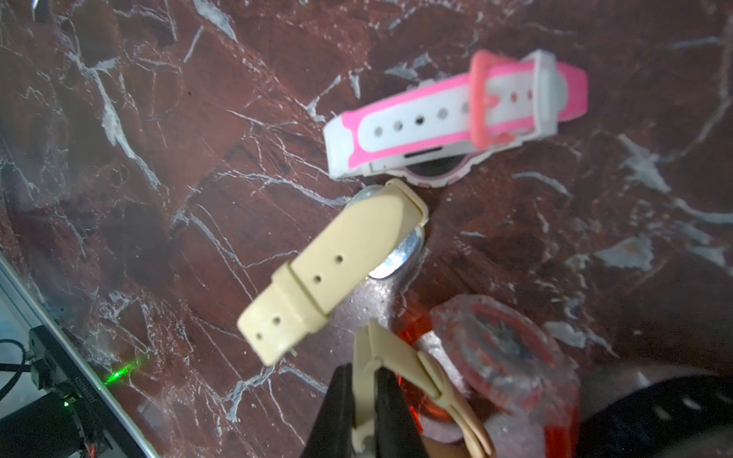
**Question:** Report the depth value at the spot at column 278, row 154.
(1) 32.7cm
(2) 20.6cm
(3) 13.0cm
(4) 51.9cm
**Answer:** 3

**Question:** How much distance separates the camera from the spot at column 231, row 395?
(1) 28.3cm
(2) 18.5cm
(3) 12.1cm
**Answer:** 2

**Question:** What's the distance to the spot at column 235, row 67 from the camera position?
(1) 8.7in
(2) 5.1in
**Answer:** 2

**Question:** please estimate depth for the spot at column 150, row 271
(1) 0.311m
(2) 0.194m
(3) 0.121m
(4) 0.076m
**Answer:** 2

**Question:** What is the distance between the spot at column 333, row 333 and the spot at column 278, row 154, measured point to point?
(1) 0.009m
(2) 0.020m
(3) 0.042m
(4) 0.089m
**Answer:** 4

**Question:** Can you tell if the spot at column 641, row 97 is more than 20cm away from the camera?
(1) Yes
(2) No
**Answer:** 2

